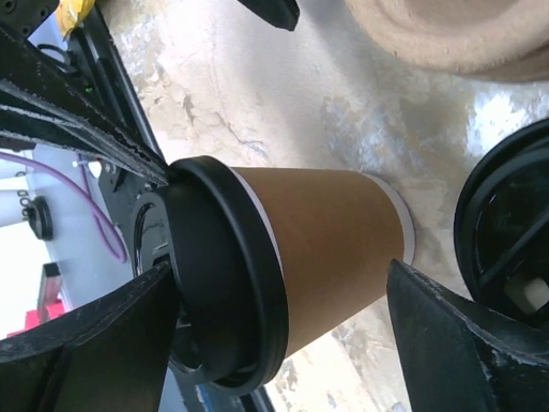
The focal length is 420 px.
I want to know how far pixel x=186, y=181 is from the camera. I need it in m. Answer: Roughly 0.148 m
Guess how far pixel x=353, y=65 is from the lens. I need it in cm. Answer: Roughly 20.4 cm
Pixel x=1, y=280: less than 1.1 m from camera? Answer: No
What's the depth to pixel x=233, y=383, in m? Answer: Roughly 0.141 m
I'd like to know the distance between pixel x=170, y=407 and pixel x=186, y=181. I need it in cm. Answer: Roughly 39.8 cm
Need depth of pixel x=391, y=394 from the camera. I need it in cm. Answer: Roughly 21.7 cm
